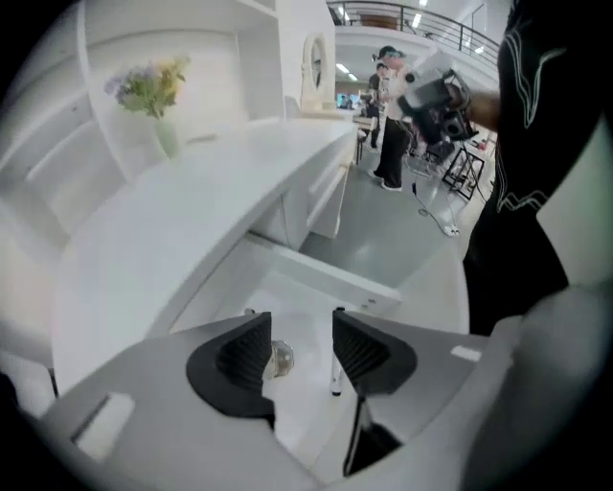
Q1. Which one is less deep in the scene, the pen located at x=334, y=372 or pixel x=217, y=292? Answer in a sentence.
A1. Comparing the pen located at x=334, y=372 with pixel x=217, y=292, the nearer to the camera is the pen located at x=334, y=372.

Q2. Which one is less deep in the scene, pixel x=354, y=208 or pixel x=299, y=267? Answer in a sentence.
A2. Comparing pixel x=354, y=208 with pixel x=299, y=267, the nearer to the camera is pixel x=299, y=267.

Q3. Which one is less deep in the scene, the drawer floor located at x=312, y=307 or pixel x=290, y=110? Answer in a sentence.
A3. Comparing the drawer floor located at x=312, y=307 with pixel x=290, y=110, the nearer to the camera is the drawer floor located at x=312, y=307.

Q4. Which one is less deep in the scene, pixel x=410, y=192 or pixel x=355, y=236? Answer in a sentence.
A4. Comparing pixel x=410, y=192 with pixel x=355, y=236, the nearer to the camera is pixel x=355, y=236.

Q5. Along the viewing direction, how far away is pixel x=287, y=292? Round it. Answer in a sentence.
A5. The picture puts pixel x=287, y=292 at a depth of 28 centimetres.

